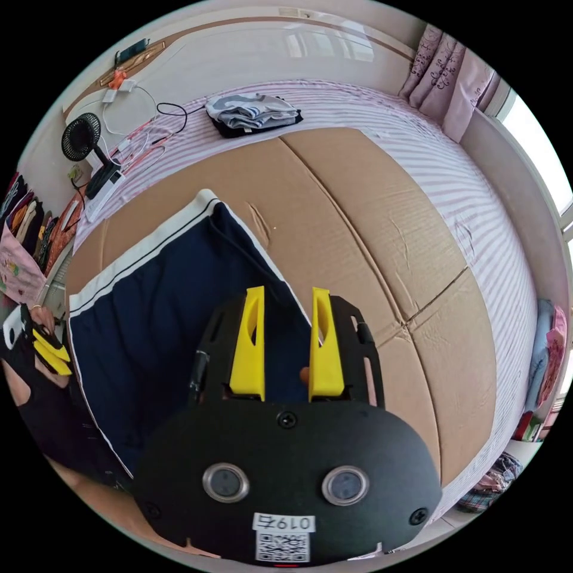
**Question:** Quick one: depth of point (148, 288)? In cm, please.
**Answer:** About 26.4 cm from the camera.

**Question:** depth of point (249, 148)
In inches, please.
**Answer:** Around 14.9 in.

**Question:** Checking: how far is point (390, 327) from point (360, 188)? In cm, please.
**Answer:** About 33.3 cm, straight-line.

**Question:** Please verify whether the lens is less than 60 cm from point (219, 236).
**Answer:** yes

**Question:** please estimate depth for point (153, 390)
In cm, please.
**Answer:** Maybe 22.6 cm.

